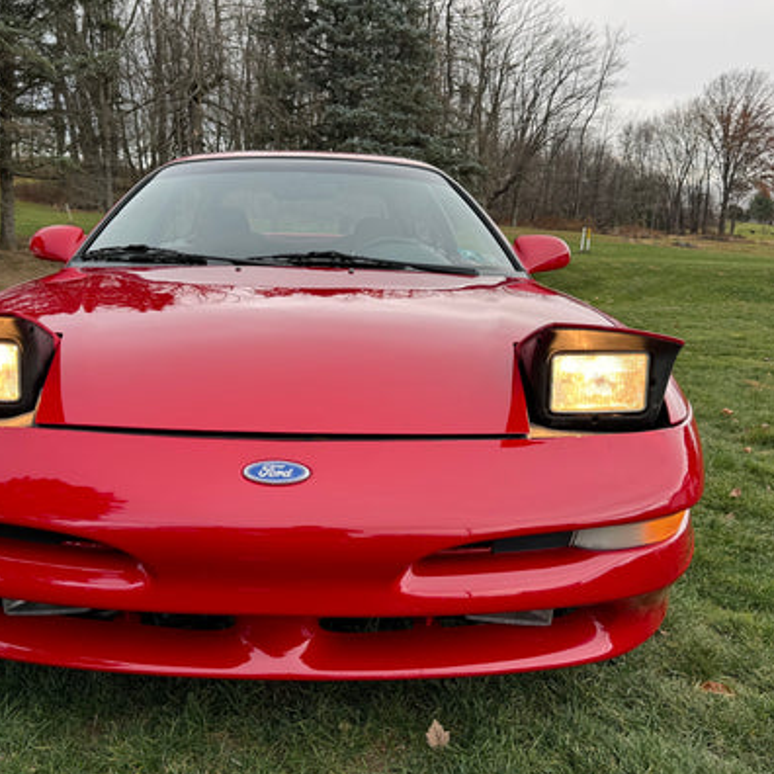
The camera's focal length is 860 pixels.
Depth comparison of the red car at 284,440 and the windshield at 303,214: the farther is the windshield.
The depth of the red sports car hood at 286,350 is 1.8 meters.
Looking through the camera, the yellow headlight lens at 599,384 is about 1.7 meters away.
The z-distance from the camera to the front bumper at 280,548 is 1.5 meters.
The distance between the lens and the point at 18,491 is 1.6 meters.
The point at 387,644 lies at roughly 1.7 meters from the camera.
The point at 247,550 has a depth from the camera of 1.5 meters.
